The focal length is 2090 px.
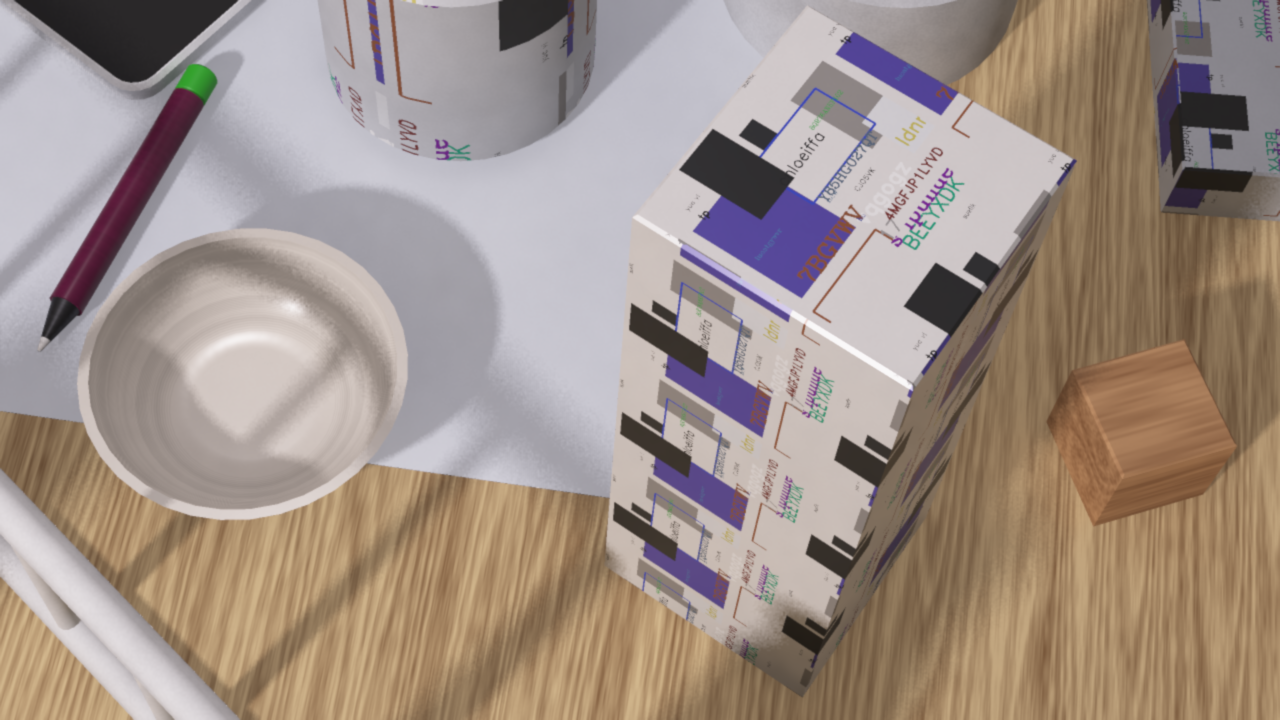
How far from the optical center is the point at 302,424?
0.604 meters

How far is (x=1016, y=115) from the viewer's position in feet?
2.199

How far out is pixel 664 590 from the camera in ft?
1.895

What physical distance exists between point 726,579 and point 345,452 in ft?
0.398

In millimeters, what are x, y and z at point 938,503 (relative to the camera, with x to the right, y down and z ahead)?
(87, 42, 606)

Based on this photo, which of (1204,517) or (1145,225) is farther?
(1145,225)

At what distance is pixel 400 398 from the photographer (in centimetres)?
58.5

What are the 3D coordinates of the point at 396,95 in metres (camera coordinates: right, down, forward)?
(-0.072, -0.079, 0.620)

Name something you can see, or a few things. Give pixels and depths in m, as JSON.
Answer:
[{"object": "bowl", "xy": [242, 374], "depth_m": 0.611}, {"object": "pen", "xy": [128, 200], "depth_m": 0.629}]

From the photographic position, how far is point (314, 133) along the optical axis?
25.78 inches

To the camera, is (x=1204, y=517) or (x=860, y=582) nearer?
(x=860, y=582)

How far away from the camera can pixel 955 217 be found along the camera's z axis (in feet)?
1.396

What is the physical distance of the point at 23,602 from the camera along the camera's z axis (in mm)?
580

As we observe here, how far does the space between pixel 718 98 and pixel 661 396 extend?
0.687 ft

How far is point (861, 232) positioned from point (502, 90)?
0.715ft

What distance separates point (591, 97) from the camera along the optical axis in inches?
26.21

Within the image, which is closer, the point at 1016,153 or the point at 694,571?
the point at 1016,153

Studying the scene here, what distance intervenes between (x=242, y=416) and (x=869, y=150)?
9.62 inches
